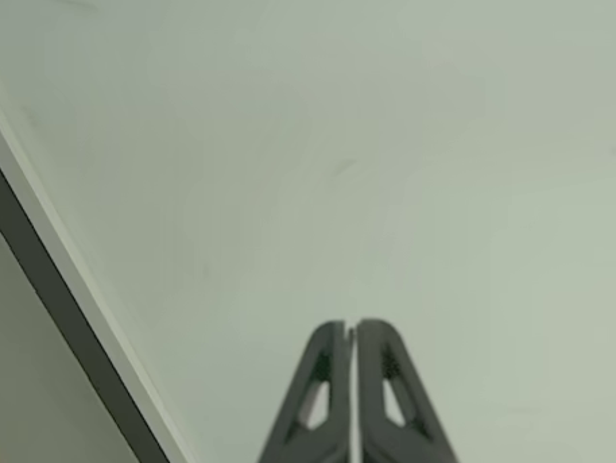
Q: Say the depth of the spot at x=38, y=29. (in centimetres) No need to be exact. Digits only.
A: 62
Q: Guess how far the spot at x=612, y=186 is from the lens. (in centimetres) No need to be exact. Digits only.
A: 59
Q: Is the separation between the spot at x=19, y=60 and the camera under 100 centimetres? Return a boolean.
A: true
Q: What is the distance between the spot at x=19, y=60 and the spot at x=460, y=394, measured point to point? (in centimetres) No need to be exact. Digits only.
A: 56
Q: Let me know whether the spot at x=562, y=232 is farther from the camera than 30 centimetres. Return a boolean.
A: true
